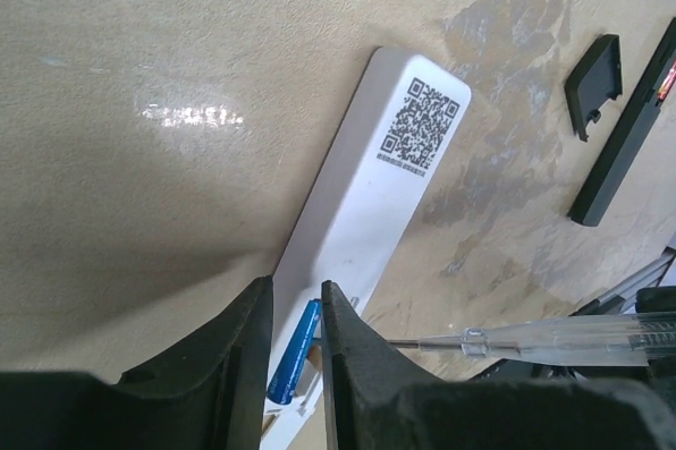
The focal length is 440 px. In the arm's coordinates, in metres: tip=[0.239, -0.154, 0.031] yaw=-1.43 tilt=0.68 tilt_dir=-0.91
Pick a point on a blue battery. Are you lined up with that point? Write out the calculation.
Blue battery: pixel (281, 389)
Going straight down, the gripper lands at: (263, 256)
Offset right in the image ≈ -0.010 m, after correcting for the viewing angle (in raw pixels, the point is right of the landing spot)
Offset up in the image ≈ -0.040 m
Image right, in the arm's axes = (cos(yaw), sin(yaw)) = (cos(-1.43), sin(-1.43)) = (0.140, -0.990)
Image up, in the arm's axes = (-sin(yaw), cos(yaw)) = (0.990, 0.140)
Move = offset right × image right + offset up × image up = -0.010 × (0.140, -0.990) + (-0.040) × (0.990, 0.140) = (-0.041, 0.004) m
New position = tip + move = (0.239, -0.154) + (-0.041, 0.004) = (0.198, -0.150) m
Length of the move = √((-0.041)² + 0.004²) = 0.041 m
Lined up (within 0.02 m)? 0.041 ≥ 0.02, so no
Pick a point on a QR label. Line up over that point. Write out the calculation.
QR label: pixel (417, 130)
Going straight down, the gripper lands at: (263, 256)
Offset right in the image ≈ 0.050 m
Offset up in the image ≈ 0.044 m
Image right, in the arm's axes = (cos(yaw), sin(yaw)) = (cos(-1.43), sin(-1.43)) = (0.140, -0.990)
Image up, in the arm's axes = (-sin(yaw), cos(yaw)) = (0.990, 0.140)
Move = offset right × image right + offset up × image up = 0.050 × (0.140, -0.990) + 0.044 × (0.990, 0.140) = (0.051, -0.043) m
New position = tip + move = (0.239, -0.154) + (0.051, -0.043) = (0.290, -0.197) m
Length of the move = √(0.051² + (-0.043)²) = 0.067 m
Already lined up (within 0.02 m)? 0.067 ≥ 0.02, so no
